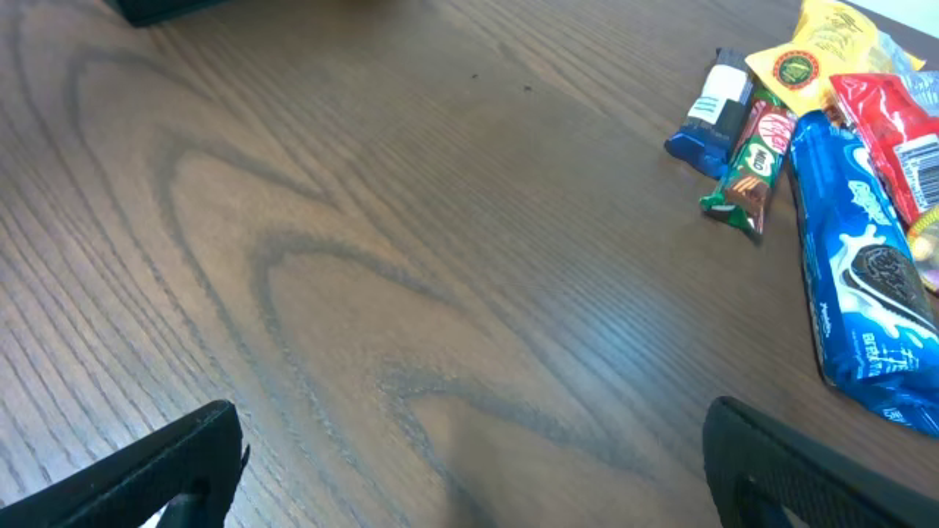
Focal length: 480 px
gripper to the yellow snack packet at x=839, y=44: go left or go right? right
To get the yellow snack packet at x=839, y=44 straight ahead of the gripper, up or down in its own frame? up
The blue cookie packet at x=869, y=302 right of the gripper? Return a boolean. True
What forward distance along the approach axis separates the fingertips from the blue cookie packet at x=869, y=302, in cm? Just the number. 11.0
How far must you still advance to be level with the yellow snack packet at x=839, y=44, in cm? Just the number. 29.8
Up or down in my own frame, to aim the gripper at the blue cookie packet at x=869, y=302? down
